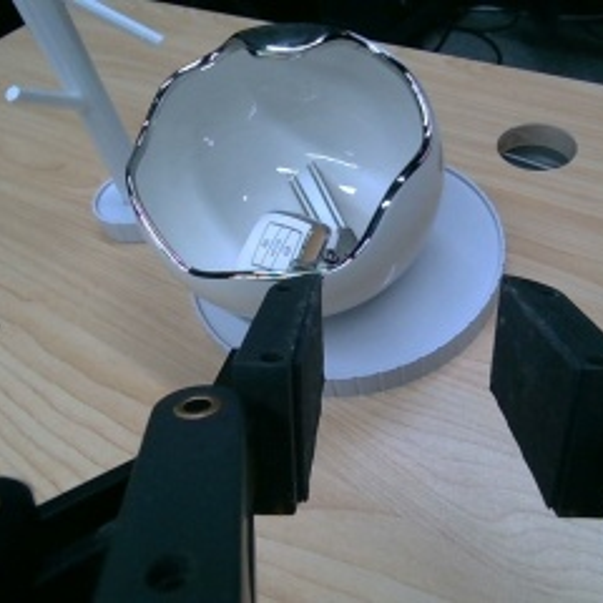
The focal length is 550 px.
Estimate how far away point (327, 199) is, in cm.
26.8
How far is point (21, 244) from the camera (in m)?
0.345
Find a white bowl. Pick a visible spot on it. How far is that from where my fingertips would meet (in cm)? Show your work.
Where the fingertips would meet: at (409, 333), depth ≈ 11.2 cm
White bowl: at (287, 167), depth ≈ 28.8 cm
Forward = object depth − fingertip depth = 28.8 − 11.2 = 17.6 cm
Right of the fingertips ≈ -5.0 cm
Down from the fingertips ≈ -7.7 cm
Straight-line distance = √(forward² + right² + down²) = √(17.6² + (-5.0)² + (-7.7)²) = 19.9 cm
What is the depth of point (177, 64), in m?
0.471
